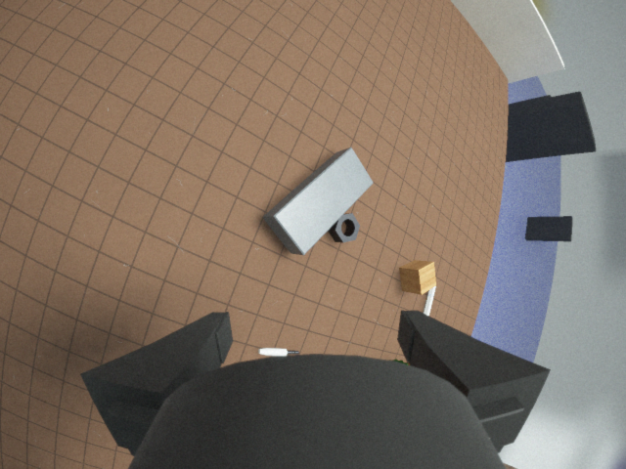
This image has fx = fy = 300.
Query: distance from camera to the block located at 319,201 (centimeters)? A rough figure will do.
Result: 25 cm
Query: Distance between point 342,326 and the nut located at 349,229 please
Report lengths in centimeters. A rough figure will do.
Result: 10 cm
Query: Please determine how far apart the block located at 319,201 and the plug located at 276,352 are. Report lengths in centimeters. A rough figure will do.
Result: 14 cm
